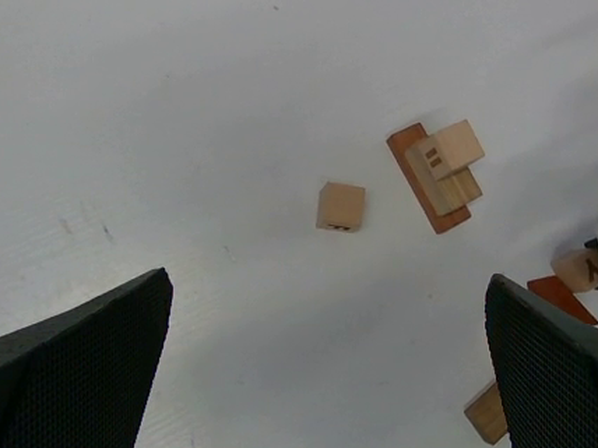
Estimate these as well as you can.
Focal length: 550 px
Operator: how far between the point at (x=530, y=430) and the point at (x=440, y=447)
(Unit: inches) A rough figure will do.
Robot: Roughly 13 inches in a straight line.
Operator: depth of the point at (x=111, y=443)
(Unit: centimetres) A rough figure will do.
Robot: The depth is 12 centimetres.
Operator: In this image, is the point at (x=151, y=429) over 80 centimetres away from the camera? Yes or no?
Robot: No.
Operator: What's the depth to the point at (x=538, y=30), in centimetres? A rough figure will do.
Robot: 49 centimetres or so.
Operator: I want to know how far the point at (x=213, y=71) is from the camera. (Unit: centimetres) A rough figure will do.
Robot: The point at (x=213, y=71) sits about 44 centimetres away.
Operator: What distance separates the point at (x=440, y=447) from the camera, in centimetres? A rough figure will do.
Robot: That's 41 centimetres.
